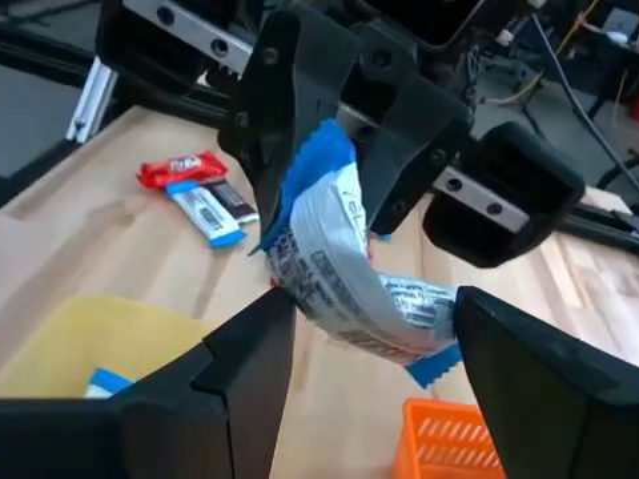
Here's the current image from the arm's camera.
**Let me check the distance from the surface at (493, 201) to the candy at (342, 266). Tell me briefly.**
9.7 cm or so.

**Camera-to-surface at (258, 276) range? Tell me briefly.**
Maybe 38.1 cm.

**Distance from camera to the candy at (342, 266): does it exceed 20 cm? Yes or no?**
no

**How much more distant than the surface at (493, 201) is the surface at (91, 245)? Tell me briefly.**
20.0 cm farther.

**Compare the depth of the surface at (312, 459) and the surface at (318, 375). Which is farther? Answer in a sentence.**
That would be the surface at (318, 375).

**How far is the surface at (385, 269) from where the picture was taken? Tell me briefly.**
Estimated at 42.6 cm.

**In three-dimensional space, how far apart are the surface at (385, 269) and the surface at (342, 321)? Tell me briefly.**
About 33.3 cm.

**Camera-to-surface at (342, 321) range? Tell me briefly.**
About 9.9 cm.

